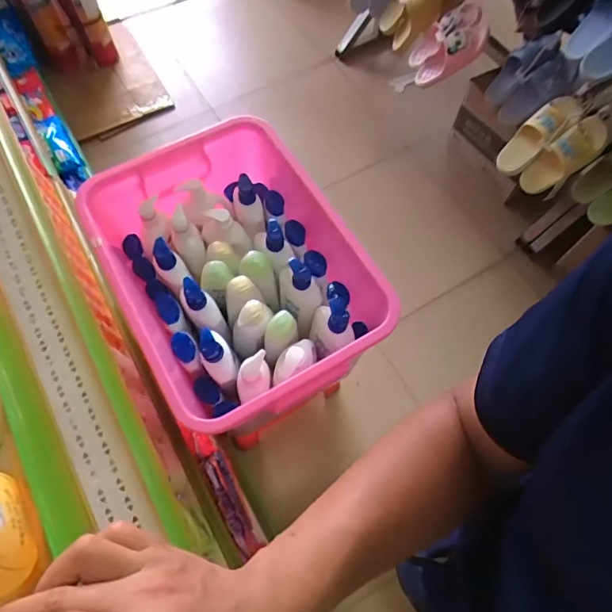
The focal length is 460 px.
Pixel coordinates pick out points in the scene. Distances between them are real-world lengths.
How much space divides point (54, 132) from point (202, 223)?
104.4cm

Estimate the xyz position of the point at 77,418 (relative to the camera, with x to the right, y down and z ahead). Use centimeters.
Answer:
(-29.9, 14.8, 60.1)

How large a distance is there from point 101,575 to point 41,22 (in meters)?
2.266

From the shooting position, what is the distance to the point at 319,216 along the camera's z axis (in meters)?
0.867

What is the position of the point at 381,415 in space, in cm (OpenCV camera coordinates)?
(23.9, 34.6, 144.8)

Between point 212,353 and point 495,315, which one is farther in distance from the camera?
point 495,315

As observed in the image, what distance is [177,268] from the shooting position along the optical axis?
0.877 meters

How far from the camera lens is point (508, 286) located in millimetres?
1487

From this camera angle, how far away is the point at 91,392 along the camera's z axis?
0.611 m

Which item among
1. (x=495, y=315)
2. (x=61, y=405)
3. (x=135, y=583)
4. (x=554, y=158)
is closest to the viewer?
(x=135, y=583)

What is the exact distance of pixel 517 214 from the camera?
5.608 feet

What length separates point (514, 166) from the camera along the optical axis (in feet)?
4.095

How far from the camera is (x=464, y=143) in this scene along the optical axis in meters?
1.711

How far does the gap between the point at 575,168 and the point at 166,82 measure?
1.849 meters

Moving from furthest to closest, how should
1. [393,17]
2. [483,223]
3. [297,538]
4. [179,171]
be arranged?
[483,223] > [393,17] > [179,171] > [297,538]

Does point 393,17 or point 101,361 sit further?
point 393,17

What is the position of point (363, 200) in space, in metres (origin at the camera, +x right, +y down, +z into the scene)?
(0.224, -0.410, 1.790)

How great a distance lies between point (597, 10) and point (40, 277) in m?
1.089

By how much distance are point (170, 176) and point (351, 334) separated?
0.516 meters

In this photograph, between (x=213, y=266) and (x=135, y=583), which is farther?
(x=213, y=266)

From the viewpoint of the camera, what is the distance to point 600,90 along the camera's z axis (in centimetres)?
106.1

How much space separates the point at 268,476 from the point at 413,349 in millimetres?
628

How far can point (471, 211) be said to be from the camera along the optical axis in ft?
5.684
